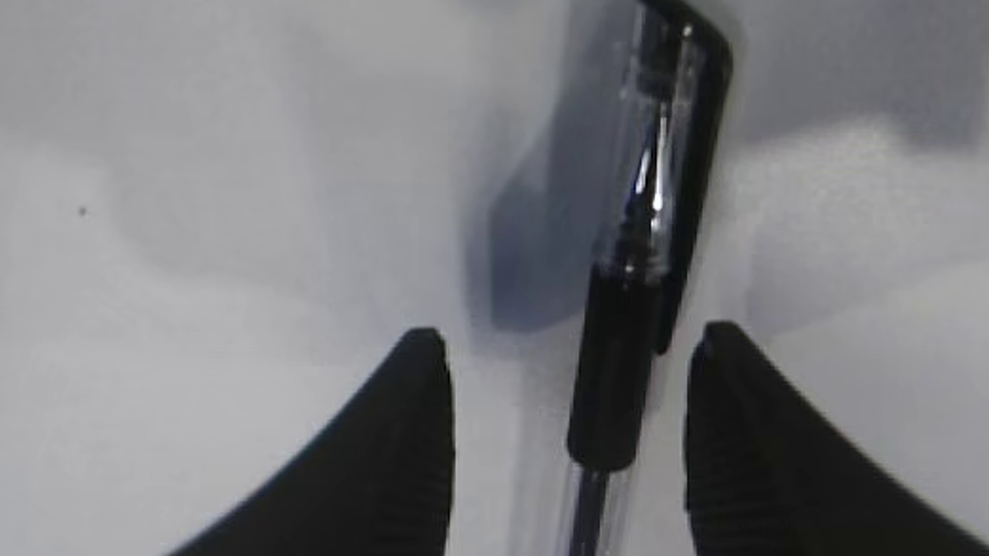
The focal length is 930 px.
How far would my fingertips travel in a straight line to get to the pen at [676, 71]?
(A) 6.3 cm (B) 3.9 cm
(B)
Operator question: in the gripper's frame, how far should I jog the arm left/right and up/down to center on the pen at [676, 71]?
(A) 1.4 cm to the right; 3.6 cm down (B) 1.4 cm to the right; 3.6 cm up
(B)
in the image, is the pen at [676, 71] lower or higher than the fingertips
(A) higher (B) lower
(A)
